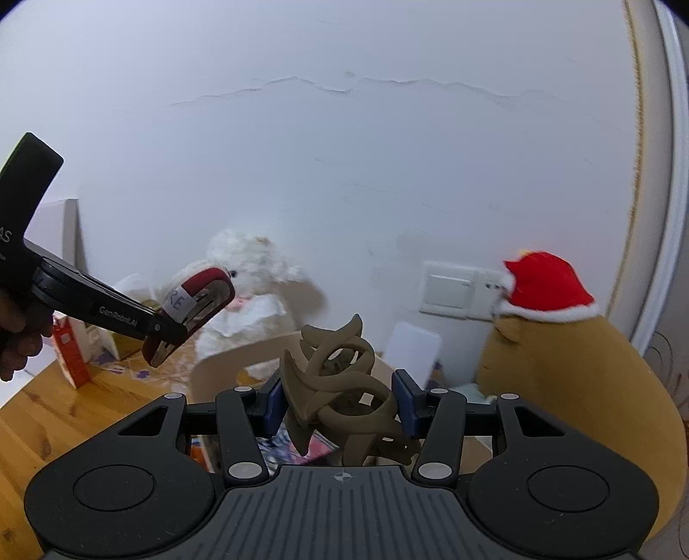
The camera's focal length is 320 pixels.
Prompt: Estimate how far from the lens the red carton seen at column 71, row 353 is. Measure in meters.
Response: around 0.385 meters

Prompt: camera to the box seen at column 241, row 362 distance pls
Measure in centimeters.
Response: around 36.6 centimeters

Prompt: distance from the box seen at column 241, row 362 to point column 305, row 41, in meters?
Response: around 0.478 meters

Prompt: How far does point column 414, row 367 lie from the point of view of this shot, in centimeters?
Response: around 38.8 centimeters

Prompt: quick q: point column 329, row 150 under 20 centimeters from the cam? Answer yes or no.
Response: no

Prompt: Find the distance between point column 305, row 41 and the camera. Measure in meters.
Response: around 0.374 meters

